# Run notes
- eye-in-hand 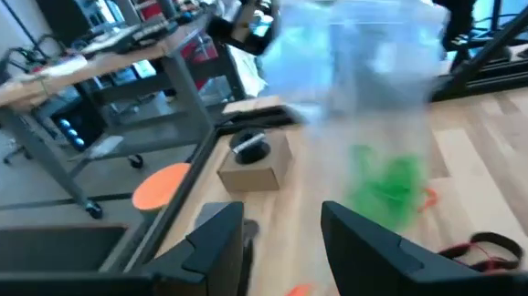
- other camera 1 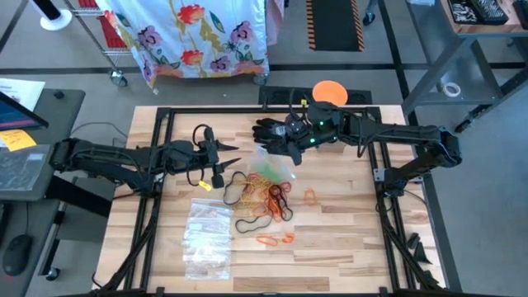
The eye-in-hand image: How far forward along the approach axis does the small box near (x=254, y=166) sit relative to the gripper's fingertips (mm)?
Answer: The small box near (x=254, y=166): 378 millimeters.
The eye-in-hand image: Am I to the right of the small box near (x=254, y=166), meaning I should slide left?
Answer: yes
